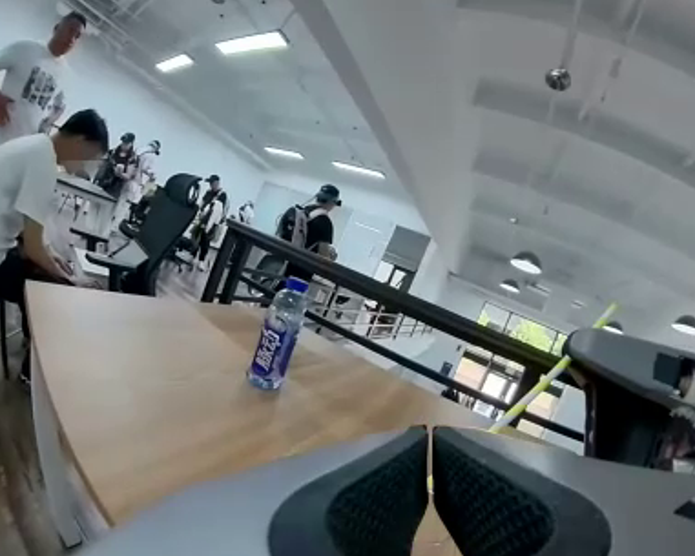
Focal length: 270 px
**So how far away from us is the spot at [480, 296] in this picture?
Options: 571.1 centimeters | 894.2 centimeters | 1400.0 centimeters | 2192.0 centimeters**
571.1 centimeters

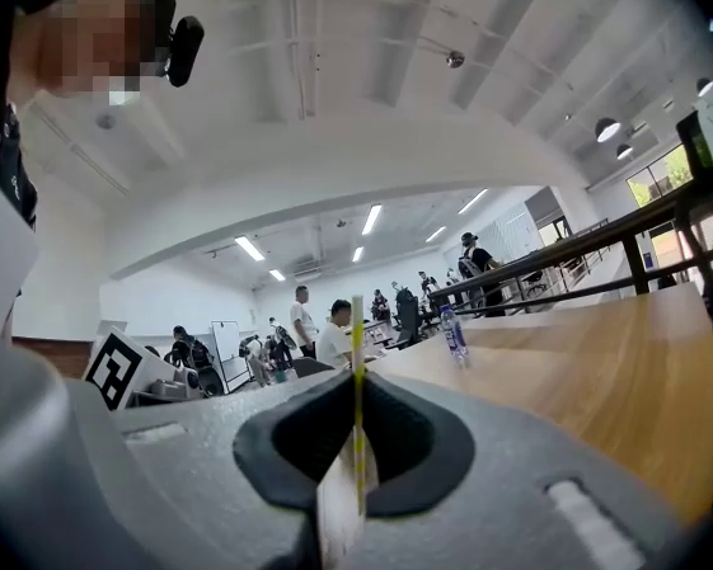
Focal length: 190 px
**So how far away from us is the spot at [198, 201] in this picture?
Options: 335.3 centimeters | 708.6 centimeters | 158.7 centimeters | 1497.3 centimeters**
158.7 centimeters

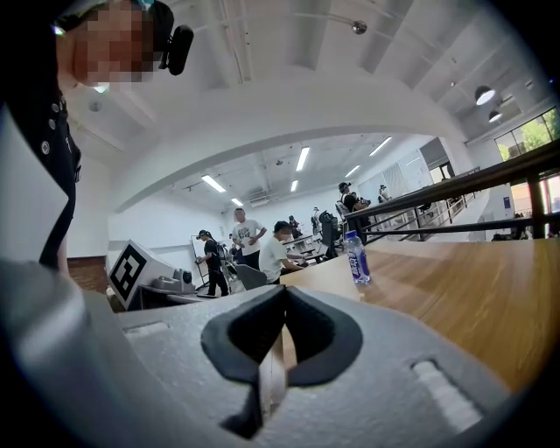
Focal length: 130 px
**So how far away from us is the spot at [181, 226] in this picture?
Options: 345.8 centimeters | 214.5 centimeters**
345.8 centimeters

